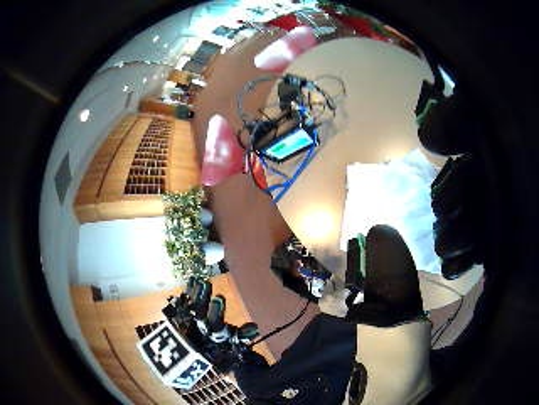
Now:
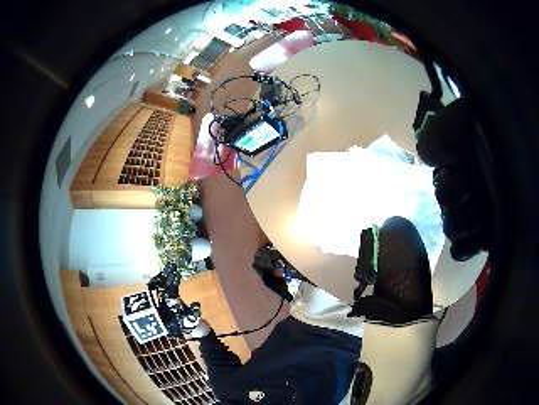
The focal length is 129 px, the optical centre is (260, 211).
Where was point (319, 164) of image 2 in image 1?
[361, 176]
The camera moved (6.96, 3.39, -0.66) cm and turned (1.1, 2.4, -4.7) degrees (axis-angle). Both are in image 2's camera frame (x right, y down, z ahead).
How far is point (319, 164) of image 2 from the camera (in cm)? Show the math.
Same point in image 1: (361, 176)
Lens distortion: too large to triangulate
Estimated depth ≈ 19.2 cm
